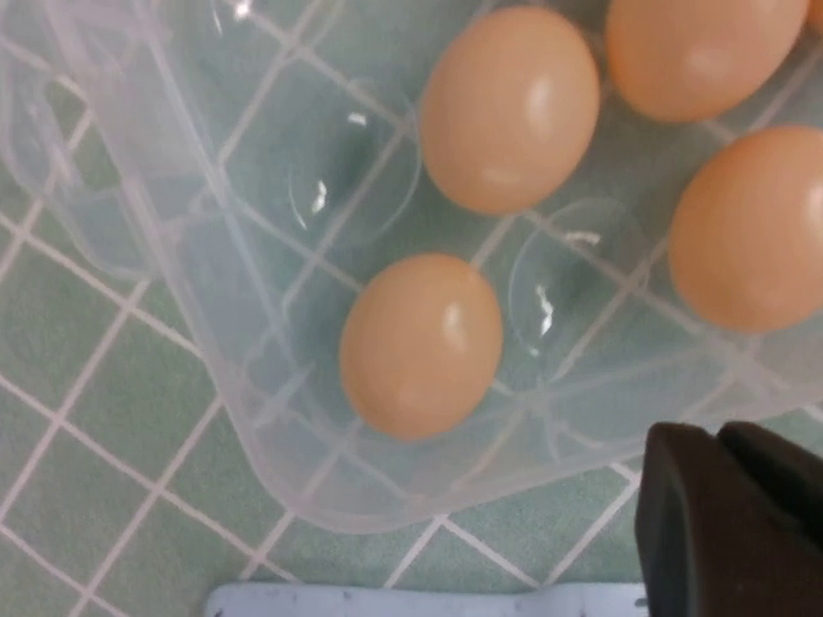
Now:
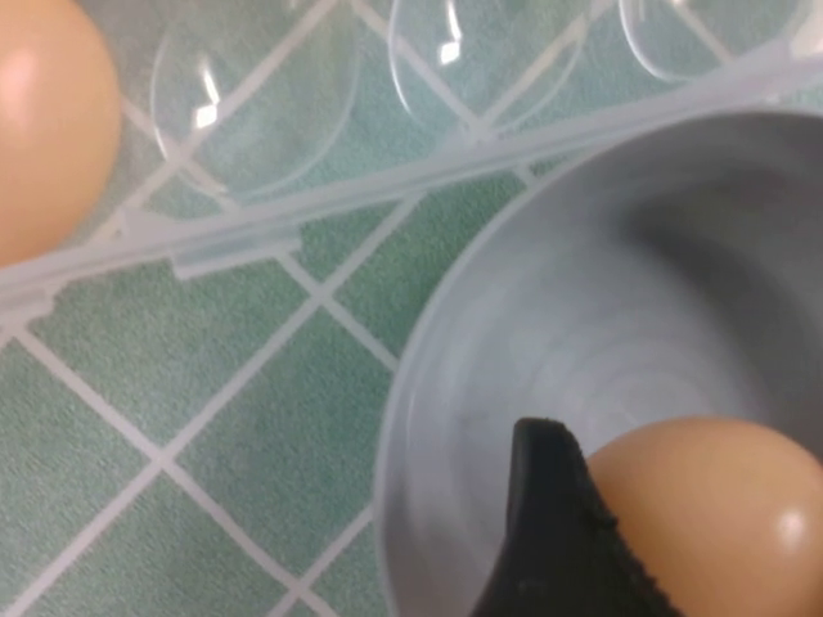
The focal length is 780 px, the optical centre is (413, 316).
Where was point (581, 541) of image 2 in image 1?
on the gripper
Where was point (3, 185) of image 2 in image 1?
out of view
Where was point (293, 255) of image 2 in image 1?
out of view
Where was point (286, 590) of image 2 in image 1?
out of view
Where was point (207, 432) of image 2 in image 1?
out of view
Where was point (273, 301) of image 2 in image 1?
out of view
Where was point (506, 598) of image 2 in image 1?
on the gripper
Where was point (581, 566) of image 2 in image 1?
on the gripper
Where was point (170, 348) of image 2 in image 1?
out of view
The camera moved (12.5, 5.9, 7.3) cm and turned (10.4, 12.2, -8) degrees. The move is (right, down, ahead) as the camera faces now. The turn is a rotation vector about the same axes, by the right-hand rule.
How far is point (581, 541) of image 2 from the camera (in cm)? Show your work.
In image 1: it moves with the camera, so can't triangulate
Depth ≈ 7.9 cm
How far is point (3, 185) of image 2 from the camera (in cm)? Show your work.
In image 1: out of view, so can't triangulate
Depth ≈ 12.6 cm
